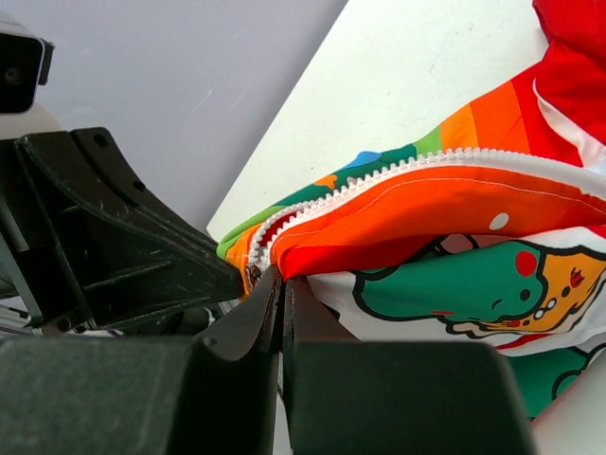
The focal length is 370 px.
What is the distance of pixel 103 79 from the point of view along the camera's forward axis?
26.40 inches

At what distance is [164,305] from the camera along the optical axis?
18.8 cm

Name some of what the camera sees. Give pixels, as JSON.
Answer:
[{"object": "white zipper teeth", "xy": [379, 175]}]

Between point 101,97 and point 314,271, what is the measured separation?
0.713 metres

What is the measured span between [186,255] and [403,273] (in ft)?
0.336

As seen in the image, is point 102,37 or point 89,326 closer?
point 89,326

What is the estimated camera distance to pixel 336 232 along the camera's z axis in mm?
134

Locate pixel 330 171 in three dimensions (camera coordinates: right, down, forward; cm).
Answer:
(4.0, -9.0, 53.9)

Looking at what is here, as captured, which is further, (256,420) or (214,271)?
(214,271)

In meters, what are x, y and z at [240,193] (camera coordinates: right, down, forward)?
(-0.125, -0.079, 0.746)

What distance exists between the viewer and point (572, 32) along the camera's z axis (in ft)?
0.897

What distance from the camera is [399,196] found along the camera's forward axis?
136 millimetres

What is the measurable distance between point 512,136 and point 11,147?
1.159ft

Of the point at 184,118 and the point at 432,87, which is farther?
the point at 184,118

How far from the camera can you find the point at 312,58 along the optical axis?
823 millimetres

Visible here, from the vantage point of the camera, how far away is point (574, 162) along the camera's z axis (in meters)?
0.274

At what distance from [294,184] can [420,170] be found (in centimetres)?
46.7

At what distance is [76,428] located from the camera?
2.9 centimetres
